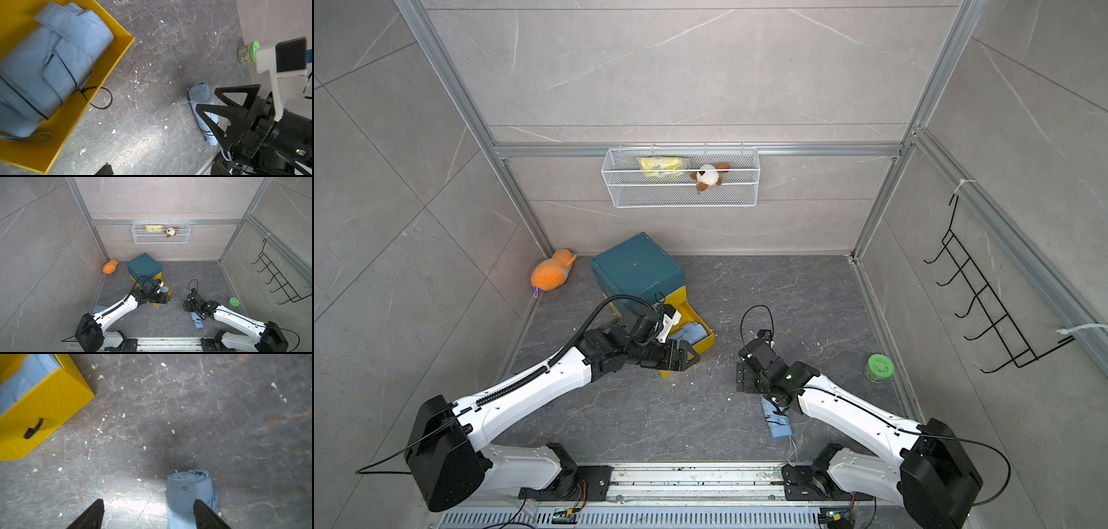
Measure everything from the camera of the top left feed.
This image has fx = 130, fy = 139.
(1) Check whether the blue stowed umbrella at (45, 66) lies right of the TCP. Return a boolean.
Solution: False
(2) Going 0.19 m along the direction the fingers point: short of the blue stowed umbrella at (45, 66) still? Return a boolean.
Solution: False
